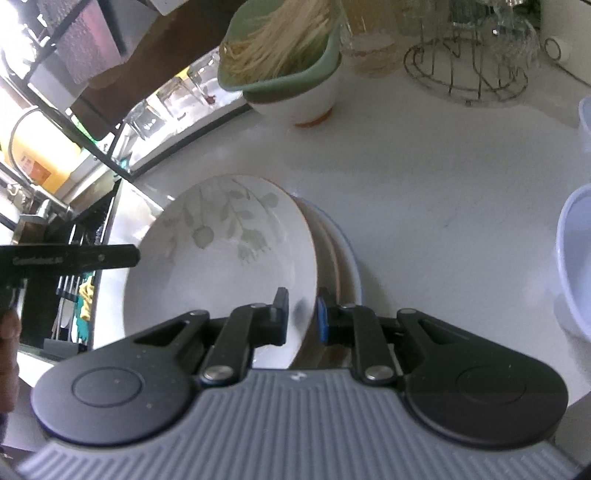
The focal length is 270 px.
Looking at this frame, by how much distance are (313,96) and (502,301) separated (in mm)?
237

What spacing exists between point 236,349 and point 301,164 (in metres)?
0.234

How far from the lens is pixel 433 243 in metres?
0.188

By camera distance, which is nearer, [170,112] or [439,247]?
[439,247]

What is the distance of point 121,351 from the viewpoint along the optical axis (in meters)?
0.055

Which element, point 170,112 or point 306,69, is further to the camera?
point 170,112

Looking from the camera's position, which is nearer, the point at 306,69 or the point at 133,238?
the point at 306,69

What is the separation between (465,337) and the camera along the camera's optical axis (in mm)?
63

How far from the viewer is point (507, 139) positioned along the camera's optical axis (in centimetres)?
19.7

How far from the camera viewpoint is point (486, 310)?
0.150 m

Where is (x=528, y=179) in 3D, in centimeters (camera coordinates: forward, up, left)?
(17.3, 4.0, -20.3)

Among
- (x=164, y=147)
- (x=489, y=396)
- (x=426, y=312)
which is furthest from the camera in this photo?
(x=164, y=147)

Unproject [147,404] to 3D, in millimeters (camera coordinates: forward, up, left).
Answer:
(39, -36, 30)

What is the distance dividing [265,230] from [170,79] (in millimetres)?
354

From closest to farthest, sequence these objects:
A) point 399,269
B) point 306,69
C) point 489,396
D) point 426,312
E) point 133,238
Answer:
point 489,396
point 426,312
point 399,269
point 306,69
point 133,238

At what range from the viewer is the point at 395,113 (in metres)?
0.263

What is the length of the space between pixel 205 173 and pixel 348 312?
29.9 centimetres

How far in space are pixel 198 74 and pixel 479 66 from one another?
0.404 m

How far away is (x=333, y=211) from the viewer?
0.236m

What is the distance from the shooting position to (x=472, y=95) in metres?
0.233

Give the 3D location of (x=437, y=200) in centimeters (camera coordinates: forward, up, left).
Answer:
(20.2, 2.0, -11.4)

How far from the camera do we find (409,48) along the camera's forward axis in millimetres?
299

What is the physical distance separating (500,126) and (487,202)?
0.322 ft
